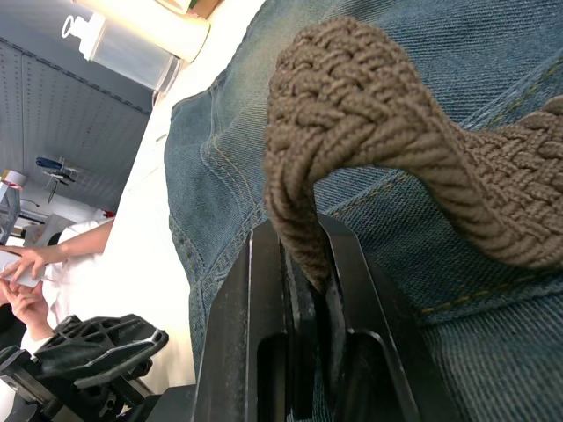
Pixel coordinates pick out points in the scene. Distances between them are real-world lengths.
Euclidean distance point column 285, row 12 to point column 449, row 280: 23.3 cm.
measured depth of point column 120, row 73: 56.6 cm.
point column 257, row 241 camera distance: 7.2 cm.
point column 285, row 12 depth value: 24.8 cm.
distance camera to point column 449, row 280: 8.4 cm.
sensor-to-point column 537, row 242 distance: 6.4 cm.
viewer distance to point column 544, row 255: 6.4 cm.
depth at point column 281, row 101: 6.1 cm.
